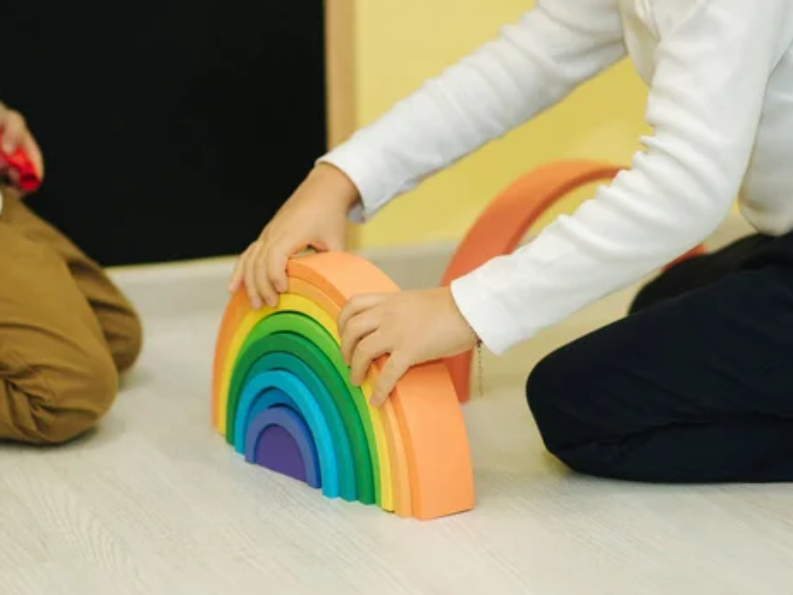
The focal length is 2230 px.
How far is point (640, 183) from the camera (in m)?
1.620
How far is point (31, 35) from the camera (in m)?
2.218
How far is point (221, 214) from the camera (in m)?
2.372
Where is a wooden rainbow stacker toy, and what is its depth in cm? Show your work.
Location: (329, 411)
Edges: (229, 305), (463, 511)
Span in the image = √((463 − 229)² + (511 − 305)²) = 312 px
Actual span ≈ 24.0 cm
Depth = focal length × actual span / span in the image = 2230 × 24.0 / 312 = 171.5 cm
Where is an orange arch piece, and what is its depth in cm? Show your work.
Location: (405, 411)
Edges: (288, 267), (473, 504)
Span in the image = √((473 − 288)² + (504 − 267)²) = 301 px
Actual span ≈ 22.5 cm
Depth = focal length × actual span / span in the image = 2230 × 22.5 / 301 = 166.7 cm
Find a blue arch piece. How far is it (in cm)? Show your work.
Location: (324, 410)
Edges: (265, 353), (355, 499)
Span in the image = √((355 − 265)² + (499 − 353)²) = 172 px
Actual span ≈ 13.2 cm
Depth = focal length × actual span / span in the image = 2230 × 13.2 / 172 = 171.1 cm
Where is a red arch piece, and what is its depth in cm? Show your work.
Location: (515, 227)
Edges: (446, 365), (573, 159)
Span in the image = √((573 − 446)² + (365 − 159)²) = 242 px
Actual span ≈ 21.5 cm
Depth = focal length × actual span / span in the image = 2230 × 21.5 / 242 = 198.1 cm
